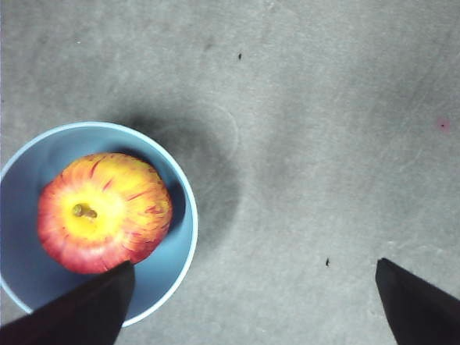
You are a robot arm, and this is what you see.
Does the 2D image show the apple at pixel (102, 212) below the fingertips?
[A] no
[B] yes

[A]

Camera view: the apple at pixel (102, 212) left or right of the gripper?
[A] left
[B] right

[A]

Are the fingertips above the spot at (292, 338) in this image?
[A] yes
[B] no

[A]

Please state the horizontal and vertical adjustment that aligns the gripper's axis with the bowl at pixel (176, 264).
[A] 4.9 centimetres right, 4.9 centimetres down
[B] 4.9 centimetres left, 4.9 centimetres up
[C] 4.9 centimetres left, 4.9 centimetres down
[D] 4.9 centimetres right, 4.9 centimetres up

[C]

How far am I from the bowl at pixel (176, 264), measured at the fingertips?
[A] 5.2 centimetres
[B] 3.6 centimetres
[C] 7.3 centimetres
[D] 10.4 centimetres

[D]

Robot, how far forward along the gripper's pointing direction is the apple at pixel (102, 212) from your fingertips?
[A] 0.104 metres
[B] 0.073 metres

[B]

